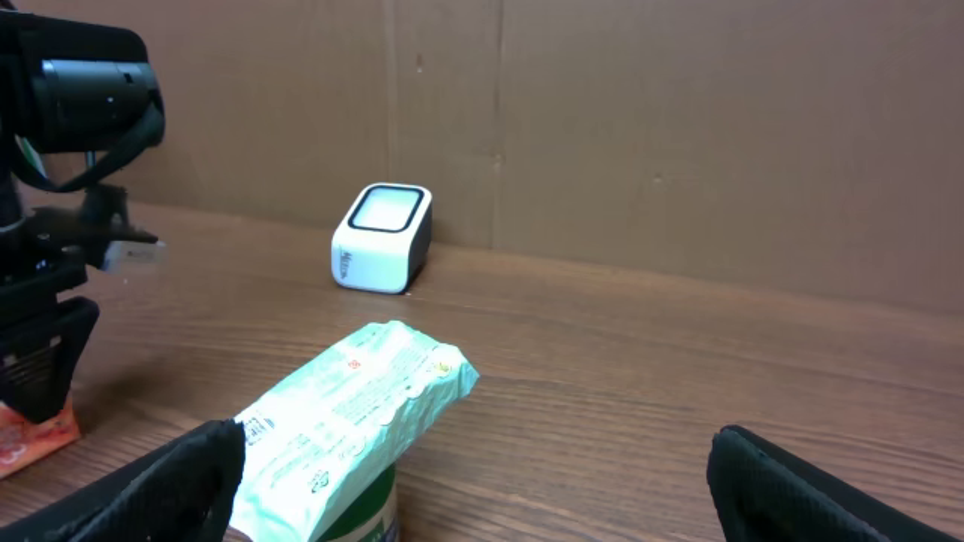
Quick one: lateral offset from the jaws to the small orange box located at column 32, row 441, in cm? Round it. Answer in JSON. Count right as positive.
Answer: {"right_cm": -28}
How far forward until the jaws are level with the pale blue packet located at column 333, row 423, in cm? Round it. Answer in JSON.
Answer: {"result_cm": 8}
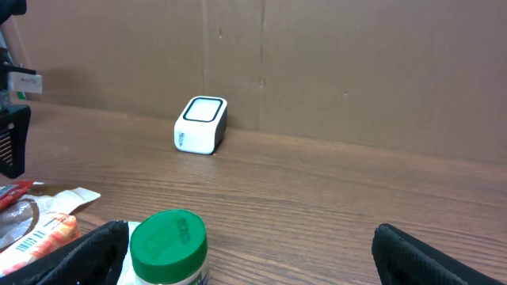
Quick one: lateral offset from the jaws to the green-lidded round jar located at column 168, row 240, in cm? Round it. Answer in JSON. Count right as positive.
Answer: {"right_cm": -7}
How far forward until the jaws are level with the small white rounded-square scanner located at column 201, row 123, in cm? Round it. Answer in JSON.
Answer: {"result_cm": 42}
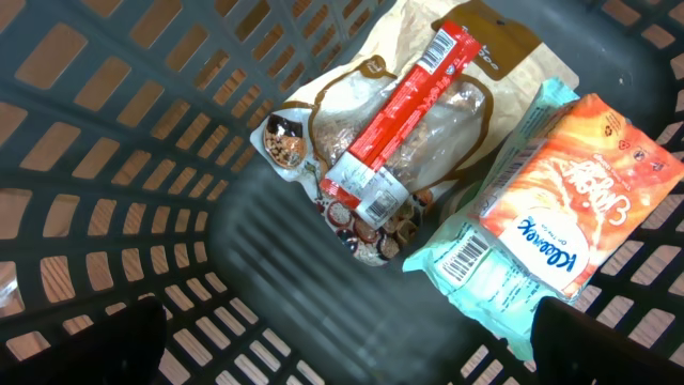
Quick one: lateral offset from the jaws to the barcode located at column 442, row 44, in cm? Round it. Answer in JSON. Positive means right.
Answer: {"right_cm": 8}
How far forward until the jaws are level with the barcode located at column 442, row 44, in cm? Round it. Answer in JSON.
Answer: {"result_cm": 21}
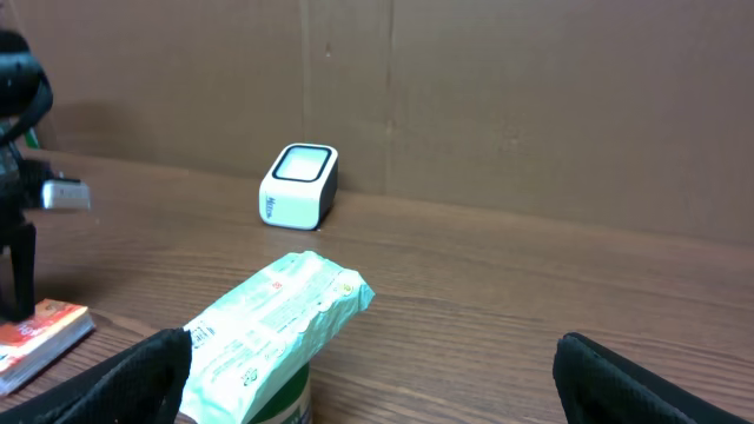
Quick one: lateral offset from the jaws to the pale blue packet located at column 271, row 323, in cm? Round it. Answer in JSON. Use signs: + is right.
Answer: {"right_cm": -6}
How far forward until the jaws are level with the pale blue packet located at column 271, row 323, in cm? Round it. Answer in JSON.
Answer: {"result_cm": 9}
